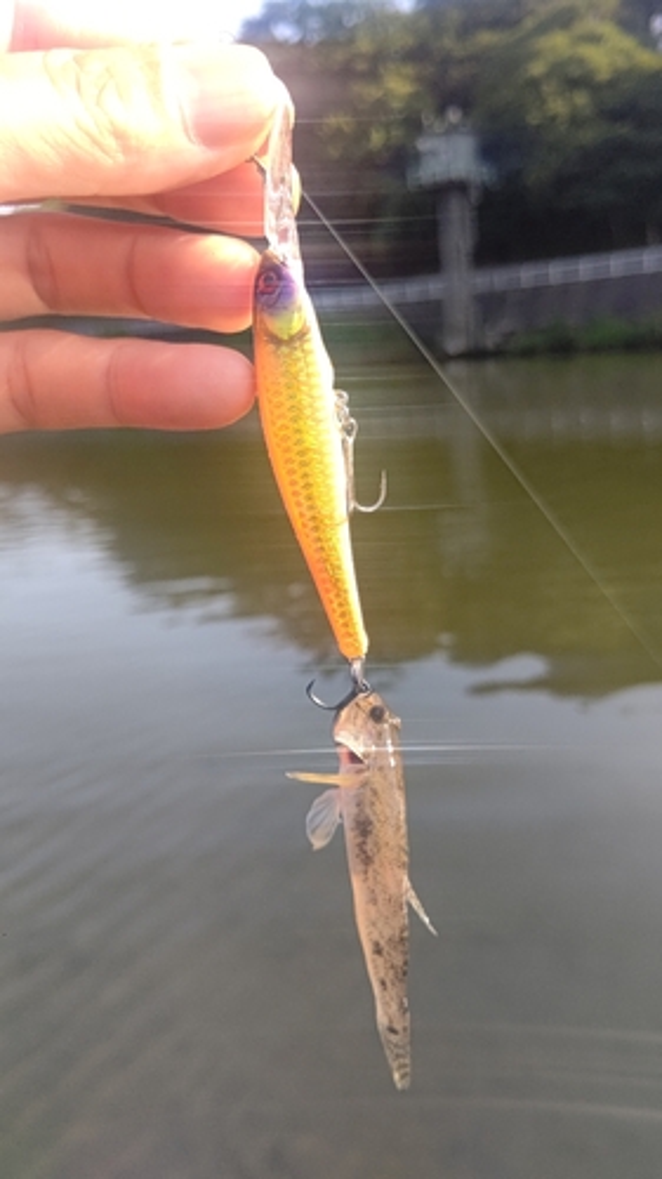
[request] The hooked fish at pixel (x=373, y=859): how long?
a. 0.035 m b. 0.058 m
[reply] b
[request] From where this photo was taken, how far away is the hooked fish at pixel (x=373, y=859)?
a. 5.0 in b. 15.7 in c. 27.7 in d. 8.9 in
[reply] d
